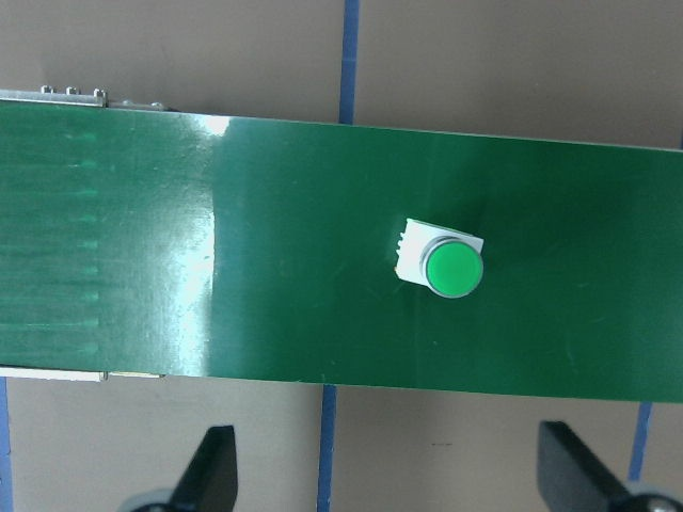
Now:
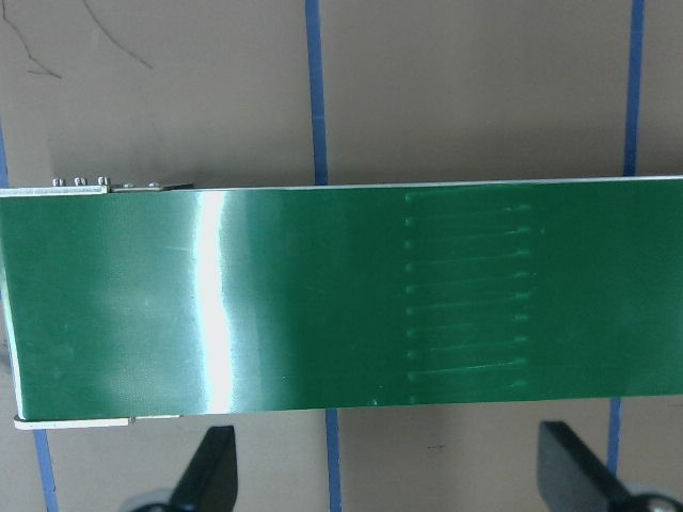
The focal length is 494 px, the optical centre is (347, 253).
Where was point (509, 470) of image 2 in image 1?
[519, 479]
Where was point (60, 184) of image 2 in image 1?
[49, 91]
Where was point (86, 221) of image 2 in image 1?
[74, 136]
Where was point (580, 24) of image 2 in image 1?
out of view
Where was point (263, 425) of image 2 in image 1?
[250, 400]
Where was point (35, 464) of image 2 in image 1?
out of view
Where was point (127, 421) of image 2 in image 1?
[97, 377]
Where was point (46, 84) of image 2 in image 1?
out of view
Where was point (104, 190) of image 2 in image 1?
[99, 102]
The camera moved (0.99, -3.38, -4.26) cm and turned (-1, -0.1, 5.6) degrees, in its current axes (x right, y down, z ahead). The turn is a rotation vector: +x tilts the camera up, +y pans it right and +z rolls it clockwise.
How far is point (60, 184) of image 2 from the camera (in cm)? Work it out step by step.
Same point in image 1: (49, 91)
Lens distortion: small
Corrected for the turn = (49, 91) rotated by (1, 0.1, -5.6) degrees = (34, 112)
Shift in y = 112 - 184 = -72 px
Pixels from centre = 112 - 253 = -141 px
Depth = (focal length * move down - pixels from centre * move ahead) / shift = (494 * (-3.38) - (-141) * (-4.26)) / (-72) = (-1669.72 - 600.66) / (-72) = -2270.38 / (-72) = 31.5 cm
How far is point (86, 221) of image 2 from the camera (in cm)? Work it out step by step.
Same point in image 1: (74, 136)
Lens distortion: small
Corrected for the turn = (74, 136) rotated by (1, 0.1, -5.6) degrees = (64, 154)
Shift in y = 154 - 221 = -67 px
Pixels from centre = 154 - 253 = -99 px
Depth = (focal length * move down - pixels from centre * move ahead) / shift = (494 * (-3.38) - (-99) * (-4.26)) / (-67) = (-1669.72 - 421.74) / (-67) = -2091.46 / (-67) = 31.2 cm
